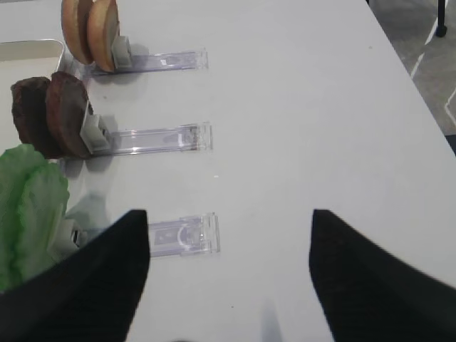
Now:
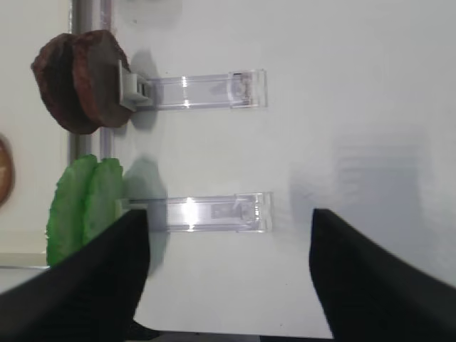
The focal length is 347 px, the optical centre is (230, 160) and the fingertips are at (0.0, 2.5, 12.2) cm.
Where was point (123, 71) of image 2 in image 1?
[88, 113]
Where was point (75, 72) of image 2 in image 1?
[49, 90]
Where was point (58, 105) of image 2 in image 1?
[25, 117]
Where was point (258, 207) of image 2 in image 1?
[203, 228]
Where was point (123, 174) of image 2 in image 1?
[68, 208]
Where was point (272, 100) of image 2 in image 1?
[217, 144]
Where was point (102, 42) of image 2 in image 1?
[76, 83]
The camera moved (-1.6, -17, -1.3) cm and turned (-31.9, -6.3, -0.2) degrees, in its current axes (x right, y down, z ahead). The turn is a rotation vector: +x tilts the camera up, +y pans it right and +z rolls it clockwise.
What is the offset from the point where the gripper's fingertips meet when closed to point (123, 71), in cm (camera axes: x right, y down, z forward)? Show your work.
Match in image 1: (88, 113)
Lens distortion: small
Corrected for the turn = (88, 113) rotated by (31.9, 6.3, 0.2) degrees = (100, -120)
Shift in y = -120 - 71 = -191 px
Pixels from centre = -120 - 160 = -280 px
Depth = (focal length * move down - pixels from centre * move ahead) / shift = (347 * (-17) - (-280) * (-1.3)) / (-191) = (-5899 - 364) / (-191) = -6263 / (-191) = 32.8 cm
Right of the camera ≈ -10.0 cm
Down from the camera ≈ -8.3 cm
From the fingertips = (right, down, depth) - fingertips = (-10.0, -8.3, 32.8) - (0.0, 2.5, 12.2) = (-10.0, -10.8, 20.6) cm
Would the fingertips close on that exact spot? no
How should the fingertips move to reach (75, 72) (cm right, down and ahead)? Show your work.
Match in image 1: (49, 90)
Lens distortion: small
Corrected for the turn = (49, 90) rotated by (31.9, 6.3, 0.2) degrees = (46, -154)
Shift in y = -154 - 72 = -226 px
Pixels from centre = -154 - 160 = -314 px
Depth = (focal length * move down - pixels from centre * move ahead) / shift = (347 * (-17) - (-314) * (-1.3)) / (-226) = (-5899 - 408.2) / (-226) = -6307.2 / (-226) = 27.9 cm
Right of the camera ≈ -12.3 cm
Down from the camera ≈ -7.0 cm
From the fingertips = (right, down, depth) - fingertips = (-12.3, -7.0, 27.9) - (0.0, 2.5, 12.2) = (-12.3, -9.5, 15.7) cm
Would the fingertips close on that exact spot? no
